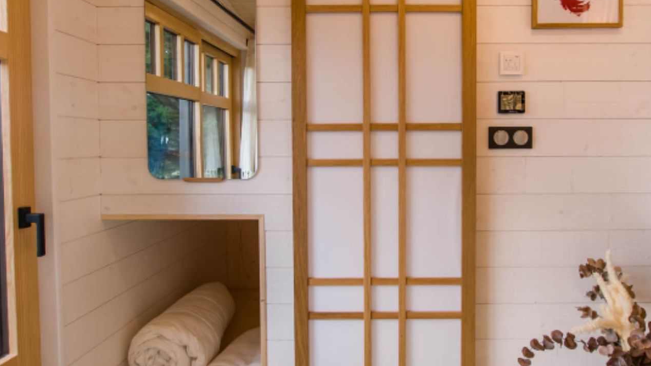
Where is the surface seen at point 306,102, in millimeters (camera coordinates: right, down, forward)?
(-66, -300, 2150)

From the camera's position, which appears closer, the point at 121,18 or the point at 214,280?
the point at 121,18

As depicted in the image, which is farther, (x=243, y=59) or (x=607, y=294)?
(x=243, y=59)

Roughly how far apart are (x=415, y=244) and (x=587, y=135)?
2.58 ft

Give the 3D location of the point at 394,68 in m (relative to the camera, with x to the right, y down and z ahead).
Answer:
(0.26, -0.43, 2.12)

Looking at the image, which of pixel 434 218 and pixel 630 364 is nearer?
pixel 630 364

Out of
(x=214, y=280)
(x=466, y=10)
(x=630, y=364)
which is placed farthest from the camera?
(x=214, y=280)

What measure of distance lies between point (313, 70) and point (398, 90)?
327 millimetres

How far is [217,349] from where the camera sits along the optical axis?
2.60 metres

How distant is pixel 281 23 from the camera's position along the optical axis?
219cm

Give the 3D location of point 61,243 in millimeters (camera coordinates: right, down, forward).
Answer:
(-862, 201, 1968)

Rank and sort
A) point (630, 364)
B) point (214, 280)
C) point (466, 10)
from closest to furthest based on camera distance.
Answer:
1. point (630, 364)
2. point (466, 10)
3. point (214, 280)

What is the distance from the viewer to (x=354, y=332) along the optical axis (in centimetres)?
218

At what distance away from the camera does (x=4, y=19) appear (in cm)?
179

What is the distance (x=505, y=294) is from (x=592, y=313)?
1.07 ft

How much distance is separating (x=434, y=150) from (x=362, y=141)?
0.90ft

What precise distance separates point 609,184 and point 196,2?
1.74 metres

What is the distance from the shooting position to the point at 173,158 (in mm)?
2242

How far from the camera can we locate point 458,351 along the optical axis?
213 centimetres

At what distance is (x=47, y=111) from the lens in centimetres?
192

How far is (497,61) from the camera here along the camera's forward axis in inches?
83.9

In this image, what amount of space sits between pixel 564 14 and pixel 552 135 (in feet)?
1.50

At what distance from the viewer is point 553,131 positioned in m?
2.12
